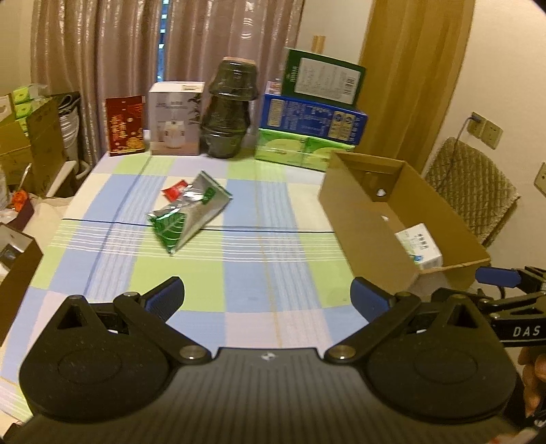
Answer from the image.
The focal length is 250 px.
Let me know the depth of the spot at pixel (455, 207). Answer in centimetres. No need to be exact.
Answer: ~78 cm
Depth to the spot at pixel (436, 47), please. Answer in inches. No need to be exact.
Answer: ~26 in
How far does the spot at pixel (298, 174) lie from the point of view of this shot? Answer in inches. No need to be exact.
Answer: ~26 in
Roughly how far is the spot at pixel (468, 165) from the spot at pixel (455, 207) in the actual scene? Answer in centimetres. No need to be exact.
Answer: ~17 cm
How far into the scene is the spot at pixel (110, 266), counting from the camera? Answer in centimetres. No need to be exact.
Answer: ~35 cm
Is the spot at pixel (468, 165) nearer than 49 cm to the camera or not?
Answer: no
